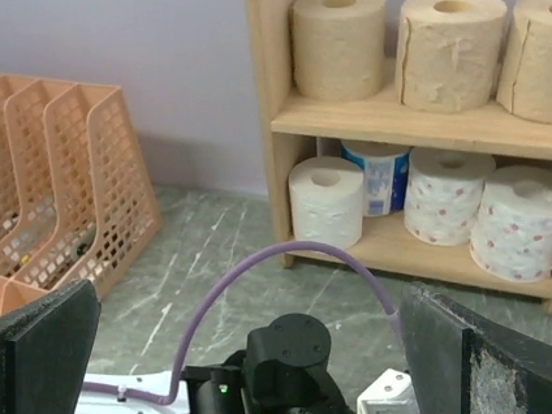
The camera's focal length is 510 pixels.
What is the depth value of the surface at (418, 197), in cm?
The surface at (418, 197) sits about 71.9 cm away.
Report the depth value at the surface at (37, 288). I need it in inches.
28.7 in, roughly.
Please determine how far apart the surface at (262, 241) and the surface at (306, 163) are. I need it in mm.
Close to 187 mm.
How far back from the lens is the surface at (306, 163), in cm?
About 75.8 cm.
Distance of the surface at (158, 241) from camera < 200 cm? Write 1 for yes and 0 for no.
1
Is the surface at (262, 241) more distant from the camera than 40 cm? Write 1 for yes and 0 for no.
1
